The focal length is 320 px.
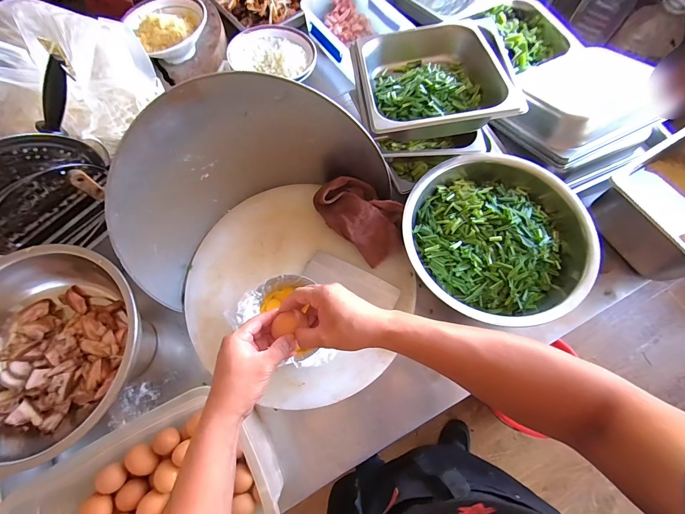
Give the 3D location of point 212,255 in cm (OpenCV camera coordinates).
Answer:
(-28.2, -0.3, 68.6)

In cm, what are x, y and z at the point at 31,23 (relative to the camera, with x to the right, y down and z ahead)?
(-55.8, -41.9, 56.7)

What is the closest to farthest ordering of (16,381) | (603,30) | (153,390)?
1. (16,381)
2. (153,390)
3. (603,30)

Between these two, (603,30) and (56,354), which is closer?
(56,354)

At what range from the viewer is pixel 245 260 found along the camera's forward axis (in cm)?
67.9

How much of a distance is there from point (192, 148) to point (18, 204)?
0.359 m

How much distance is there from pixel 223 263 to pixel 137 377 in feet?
0.920

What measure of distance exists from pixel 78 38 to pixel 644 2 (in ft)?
7.503

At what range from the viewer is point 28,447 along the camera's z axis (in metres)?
0.510

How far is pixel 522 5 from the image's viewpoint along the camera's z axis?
0.877 metres

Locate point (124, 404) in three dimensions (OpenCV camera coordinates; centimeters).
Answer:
(-43.1, 29.0, 62.4)

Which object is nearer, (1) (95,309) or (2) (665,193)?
(1) (95,309)

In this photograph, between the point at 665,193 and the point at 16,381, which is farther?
the point at 665,193

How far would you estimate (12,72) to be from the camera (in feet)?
1.902

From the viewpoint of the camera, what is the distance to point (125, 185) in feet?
1.573

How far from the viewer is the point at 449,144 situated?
74.0 centimetres

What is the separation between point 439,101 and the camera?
61.0 centimetres

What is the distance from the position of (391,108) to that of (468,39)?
0.740 feet

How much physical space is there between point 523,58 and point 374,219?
61.1 centimetres

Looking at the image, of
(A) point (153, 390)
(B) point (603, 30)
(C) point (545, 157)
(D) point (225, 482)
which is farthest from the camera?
(B) point (603, 30)

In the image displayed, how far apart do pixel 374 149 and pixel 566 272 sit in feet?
1.503

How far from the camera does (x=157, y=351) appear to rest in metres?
0.667

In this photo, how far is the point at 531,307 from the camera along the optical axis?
0.613 meters
